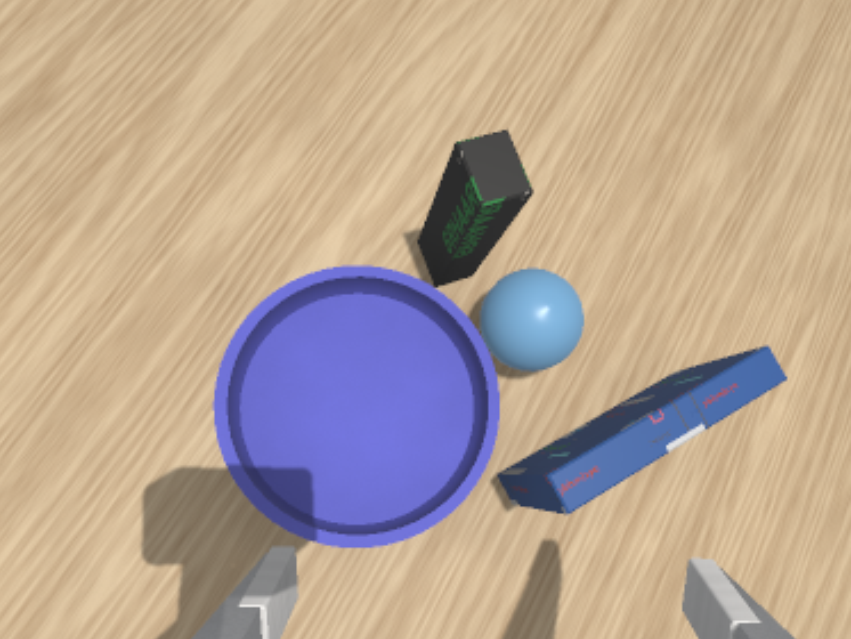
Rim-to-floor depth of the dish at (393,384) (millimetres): 15
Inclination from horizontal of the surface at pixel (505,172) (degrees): 0
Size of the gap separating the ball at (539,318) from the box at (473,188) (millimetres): 11
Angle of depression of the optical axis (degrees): 72
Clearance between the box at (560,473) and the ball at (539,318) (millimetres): 30
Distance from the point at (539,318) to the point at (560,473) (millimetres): 60
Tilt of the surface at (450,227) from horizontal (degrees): 90
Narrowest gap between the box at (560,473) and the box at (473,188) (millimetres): 83
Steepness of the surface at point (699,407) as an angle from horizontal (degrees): 0
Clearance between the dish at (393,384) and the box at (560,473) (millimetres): 10
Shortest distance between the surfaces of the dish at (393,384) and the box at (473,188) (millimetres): 8
